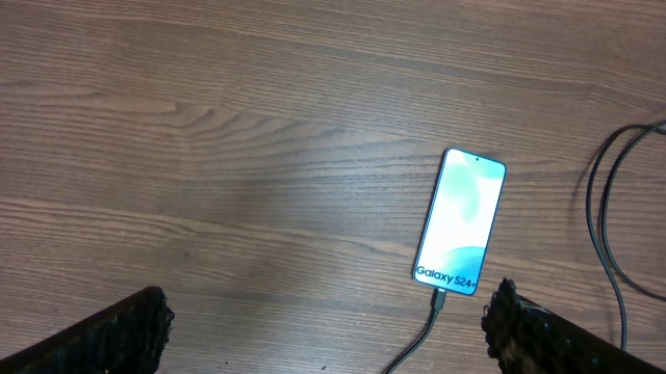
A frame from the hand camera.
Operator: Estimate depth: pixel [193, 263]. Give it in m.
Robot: Roughly 0.360 m.
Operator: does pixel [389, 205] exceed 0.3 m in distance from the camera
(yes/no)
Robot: Yes.
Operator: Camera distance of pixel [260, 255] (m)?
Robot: Roughly 0.367 m.
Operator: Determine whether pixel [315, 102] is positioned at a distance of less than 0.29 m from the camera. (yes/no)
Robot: No.
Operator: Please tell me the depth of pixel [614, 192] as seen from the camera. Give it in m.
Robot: Roughly 0.411 m.
